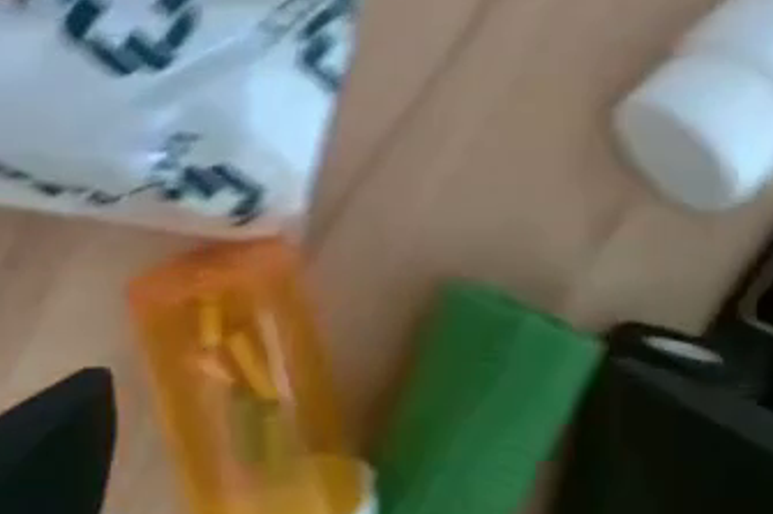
In a left-right flipped copy of this picture, which side would the white pouch be on relative to the orange bottle at pixel (245,418), right or left?
Answer: Right
If this photo were printed on thin paper and viewed through the back against a light, would the orange bottle at pixel (245,418) appear to the left or right of the white pouch?
Answer: Left
Going from the top of the image toward the bottom, which do you get to later: the green block at pixel (448,469) or the white pouch?
Answer: The green block
